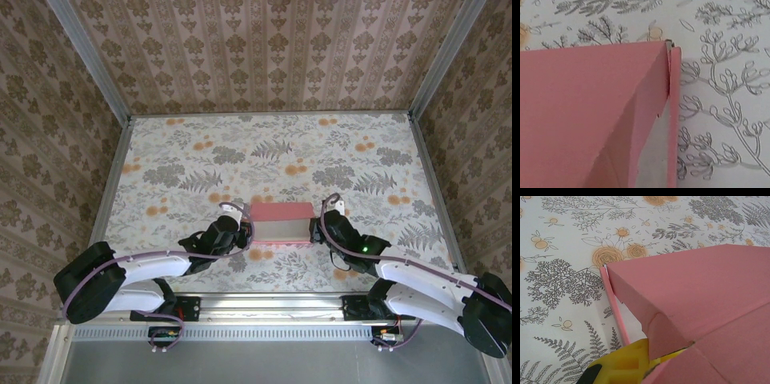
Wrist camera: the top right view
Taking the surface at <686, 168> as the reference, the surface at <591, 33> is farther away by 4.9 cm.
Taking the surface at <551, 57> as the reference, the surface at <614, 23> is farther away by 6.1 cm.
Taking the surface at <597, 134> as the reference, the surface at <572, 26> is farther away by 14.4 cm.
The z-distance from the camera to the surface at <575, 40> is 23.4 cm.
